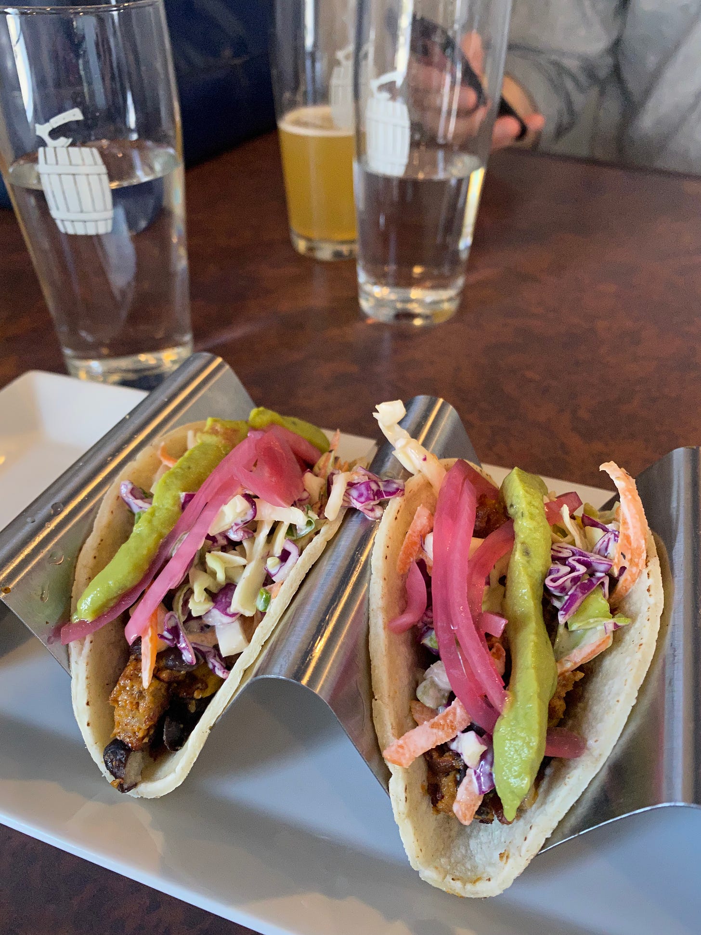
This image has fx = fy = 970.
**depth of the flour tortilla located at x=561, y=782
Give it in cm. Reply in plain English.**
Roughly 25.5cm.

**Could you estimate how far point x=279, y=544 is from the camera? Give it in cm. Reply in plain English.**
That's 29.9cm.

**Any idea how far the flour tortilla located at x=561, y=782 is from the taco located at x=501, y=656? Give it in cm. Reply in plain English.**
About 3.6cm apart.

